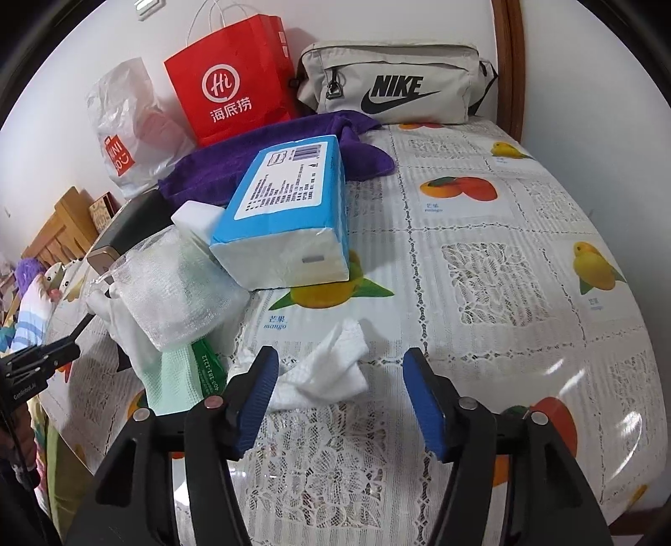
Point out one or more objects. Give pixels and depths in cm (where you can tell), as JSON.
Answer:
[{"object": "blue tissue pack", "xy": [289, 209], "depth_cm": 16.1}, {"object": "crumpled white tissue", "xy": [327, 373], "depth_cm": 14.0}, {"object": "grey Nike pouch", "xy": [389, 84], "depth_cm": 33.7}, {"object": "clear mesh wrap", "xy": [176, 289]}, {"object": "white block", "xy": [194, 219], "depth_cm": 20.2}]

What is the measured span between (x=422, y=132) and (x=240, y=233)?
0.362 m

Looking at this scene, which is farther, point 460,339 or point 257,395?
point 460,339

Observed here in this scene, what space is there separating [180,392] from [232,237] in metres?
0.110

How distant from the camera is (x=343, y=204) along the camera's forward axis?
210mm

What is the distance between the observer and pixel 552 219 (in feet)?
0.642

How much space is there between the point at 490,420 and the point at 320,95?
0.525m

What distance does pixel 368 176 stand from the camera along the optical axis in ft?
0.919

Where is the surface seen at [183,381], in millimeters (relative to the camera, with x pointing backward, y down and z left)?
(-138, 63, 103)

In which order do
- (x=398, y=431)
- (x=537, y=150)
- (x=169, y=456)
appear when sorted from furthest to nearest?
(x=537, y=150) → (x=398, y=431) → (x=169, y=456)

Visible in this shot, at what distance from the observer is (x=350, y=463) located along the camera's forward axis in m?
0.114

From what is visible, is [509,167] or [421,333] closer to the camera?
[421,333]

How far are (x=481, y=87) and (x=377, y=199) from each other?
394mm

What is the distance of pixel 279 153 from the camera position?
0.747ft

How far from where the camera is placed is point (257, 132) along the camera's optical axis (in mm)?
408

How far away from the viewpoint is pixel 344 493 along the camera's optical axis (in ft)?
0.340

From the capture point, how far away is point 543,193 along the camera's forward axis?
22.3cm

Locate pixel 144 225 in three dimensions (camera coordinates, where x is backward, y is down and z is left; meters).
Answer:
(-0.252, -0.076, 0.250)
